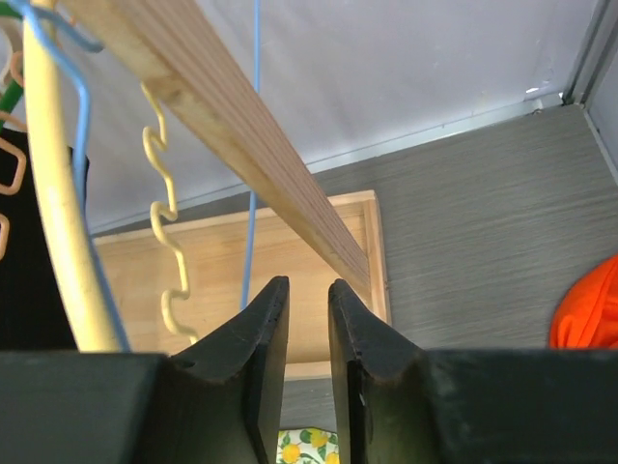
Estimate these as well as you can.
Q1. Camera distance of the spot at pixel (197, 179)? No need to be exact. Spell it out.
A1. twenty-seven inches

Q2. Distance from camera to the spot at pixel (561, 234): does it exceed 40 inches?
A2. nope

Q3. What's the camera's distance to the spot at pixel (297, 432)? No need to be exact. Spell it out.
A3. twenty-one inches

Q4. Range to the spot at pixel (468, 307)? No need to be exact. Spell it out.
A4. twenty-one inches

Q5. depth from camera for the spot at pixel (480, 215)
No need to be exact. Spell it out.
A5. twenty-two inches

